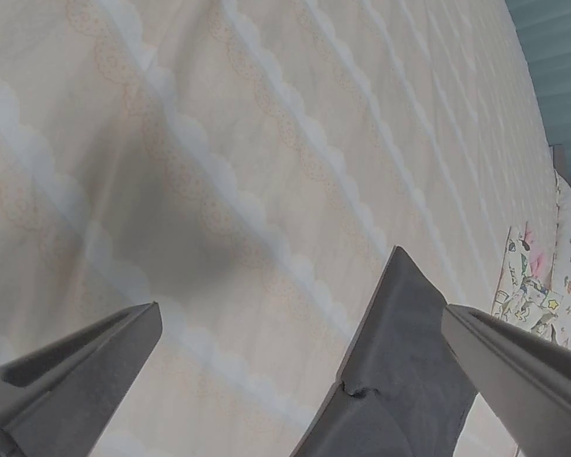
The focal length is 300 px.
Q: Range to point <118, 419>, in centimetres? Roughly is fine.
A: About 14 cm.
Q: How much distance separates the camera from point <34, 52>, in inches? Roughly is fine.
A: About 4 in.
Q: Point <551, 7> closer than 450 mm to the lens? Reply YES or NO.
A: NO.
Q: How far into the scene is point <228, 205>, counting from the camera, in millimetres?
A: About 172 mm.
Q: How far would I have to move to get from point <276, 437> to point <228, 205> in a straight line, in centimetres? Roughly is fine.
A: About 17 cm.
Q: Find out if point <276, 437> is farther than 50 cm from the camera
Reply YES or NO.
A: NO.
